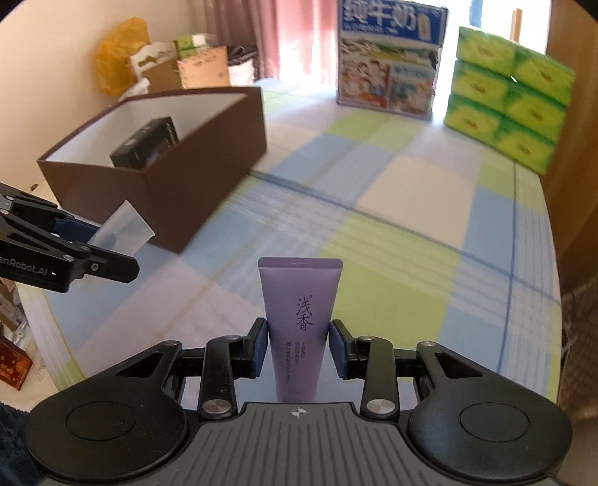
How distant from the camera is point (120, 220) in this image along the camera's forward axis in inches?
7.25

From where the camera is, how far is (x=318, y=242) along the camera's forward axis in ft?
1.028

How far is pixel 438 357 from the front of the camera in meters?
0.079

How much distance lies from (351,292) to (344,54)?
516 mm

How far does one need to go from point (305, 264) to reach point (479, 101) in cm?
57.9

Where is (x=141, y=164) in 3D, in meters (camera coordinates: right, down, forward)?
(-0.243, -0.145, 0.364)

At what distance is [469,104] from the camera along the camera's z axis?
0.444 meters

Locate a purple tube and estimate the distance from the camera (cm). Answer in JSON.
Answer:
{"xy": [299, 317], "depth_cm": 12.7}

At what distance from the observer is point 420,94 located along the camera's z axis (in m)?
0.491

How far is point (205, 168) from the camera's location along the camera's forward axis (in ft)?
0.999

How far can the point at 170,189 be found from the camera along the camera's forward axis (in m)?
0.260

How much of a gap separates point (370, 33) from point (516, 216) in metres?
0.446

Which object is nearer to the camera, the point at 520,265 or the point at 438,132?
the point at 520,265

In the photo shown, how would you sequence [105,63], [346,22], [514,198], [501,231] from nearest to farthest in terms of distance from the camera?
[501,231] < [514,198] < [346,22] < [105,63]

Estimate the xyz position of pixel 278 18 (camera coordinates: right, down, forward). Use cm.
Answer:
(-12.2, -140.1, 118.6)

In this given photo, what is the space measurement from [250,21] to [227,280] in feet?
6.141

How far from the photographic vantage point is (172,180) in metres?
0.258

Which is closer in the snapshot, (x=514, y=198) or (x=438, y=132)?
(x=514, y=198)

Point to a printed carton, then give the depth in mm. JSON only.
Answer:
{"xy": [388, 56], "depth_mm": 450}
